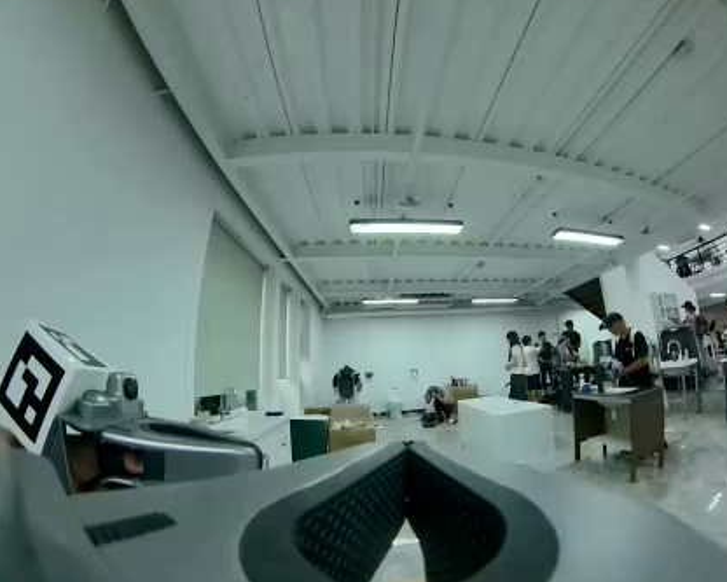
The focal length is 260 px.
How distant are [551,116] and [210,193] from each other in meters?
2.74

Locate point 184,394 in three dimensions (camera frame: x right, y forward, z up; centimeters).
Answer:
(-122.0, 156.9, -65.1)

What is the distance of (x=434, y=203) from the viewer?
2803 mm

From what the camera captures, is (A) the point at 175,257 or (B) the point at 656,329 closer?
(A) the point at 175,257

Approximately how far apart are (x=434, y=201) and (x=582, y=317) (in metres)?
4.97

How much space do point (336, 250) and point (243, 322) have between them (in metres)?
1.57

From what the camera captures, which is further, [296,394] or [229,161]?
[296,394]

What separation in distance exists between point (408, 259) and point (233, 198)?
8.665 feet

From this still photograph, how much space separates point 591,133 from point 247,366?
4.13m

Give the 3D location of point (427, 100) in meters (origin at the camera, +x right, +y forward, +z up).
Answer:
(0.364, 1.493, 1.243)

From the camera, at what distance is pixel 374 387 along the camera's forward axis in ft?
16.10

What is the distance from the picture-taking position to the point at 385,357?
502.0 centimetres

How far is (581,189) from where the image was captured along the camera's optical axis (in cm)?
223.2

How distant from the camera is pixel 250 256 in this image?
10.663ft

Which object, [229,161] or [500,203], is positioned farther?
[500,203]

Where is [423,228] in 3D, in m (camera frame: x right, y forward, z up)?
(0.606, 2.644, 0.657)

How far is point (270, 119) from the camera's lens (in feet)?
5.91

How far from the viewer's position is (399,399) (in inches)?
189.32

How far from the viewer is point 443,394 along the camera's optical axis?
187.58 inches

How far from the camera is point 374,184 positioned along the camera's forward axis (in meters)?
2.54

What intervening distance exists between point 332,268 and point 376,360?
1952 mm
